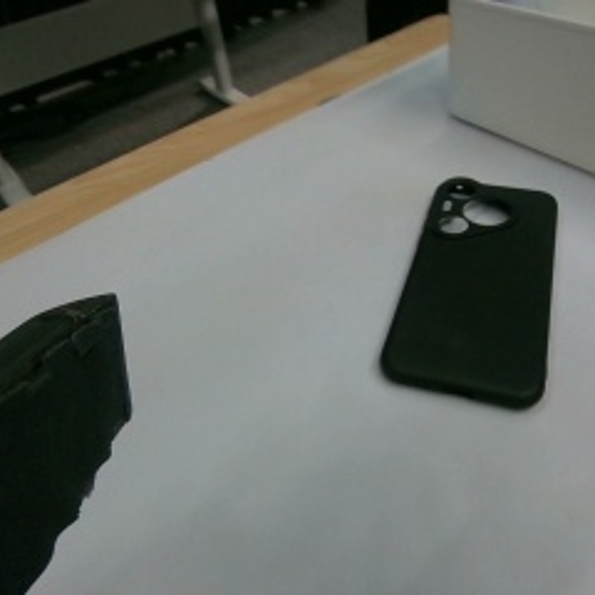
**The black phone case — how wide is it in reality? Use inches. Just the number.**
2.9

